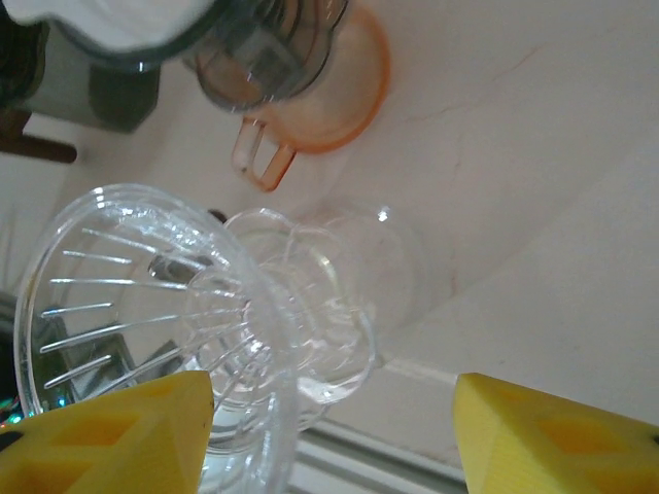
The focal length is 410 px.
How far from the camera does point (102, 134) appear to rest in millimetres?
369

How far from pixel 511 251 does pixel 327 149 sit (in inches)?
5.31

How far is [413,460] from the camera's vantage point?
275 mm

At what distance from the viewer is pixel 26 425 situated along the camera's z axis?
66 millimetres

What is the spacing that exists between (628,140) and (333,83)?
7.06 inches

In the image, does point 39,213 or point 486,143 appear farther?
point 39,213

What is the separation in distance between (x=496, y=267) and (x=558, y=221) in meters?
0.043

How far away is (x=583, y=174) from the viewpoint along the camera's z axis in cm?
22.5

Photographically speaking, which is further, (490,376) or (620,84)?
(490,376)

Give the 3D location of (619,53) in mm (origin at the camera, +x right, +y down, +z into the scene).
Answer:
(156, -104, 215)

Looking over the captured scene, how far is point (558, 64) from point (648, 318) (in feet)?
0.488

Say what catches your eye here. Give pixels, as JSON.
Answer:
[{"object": "ribbed bowl", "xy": [135, 298]}]

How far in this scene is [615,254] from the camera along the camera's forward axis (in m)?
0.221

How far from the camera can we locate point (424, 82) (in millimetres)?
255

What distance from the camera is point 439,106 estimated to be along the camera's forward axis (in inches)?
9.95

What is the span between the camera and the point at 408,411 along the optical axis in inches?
10.77

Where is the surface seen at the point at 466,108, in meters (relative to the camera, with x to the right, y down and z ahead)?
(0.085, -0.085, 0.246)

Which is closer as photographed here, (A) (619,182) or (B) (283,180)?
(A) (619,182)
